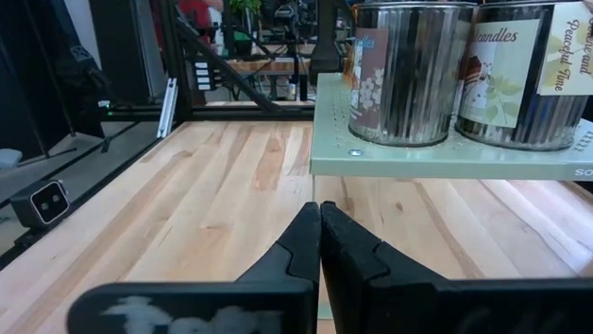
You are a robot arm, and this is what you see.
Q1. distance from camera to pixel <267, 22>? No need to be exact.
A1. 167 cm

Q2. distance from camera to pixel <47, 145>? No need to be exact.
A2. 244 cm

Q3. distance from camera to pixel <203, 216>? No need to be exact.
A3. 41 cm

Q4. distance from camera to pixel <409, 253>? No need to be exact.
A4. 34 cm

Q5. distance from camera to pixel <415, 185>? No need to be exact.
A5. 46 cm

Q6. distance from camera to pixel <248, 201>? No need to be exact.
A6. 44 cm

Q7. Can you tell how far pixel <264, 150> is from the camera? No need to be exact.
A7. 59 cm

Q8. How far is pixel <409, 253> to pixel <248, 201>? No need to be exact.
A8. 22 cm

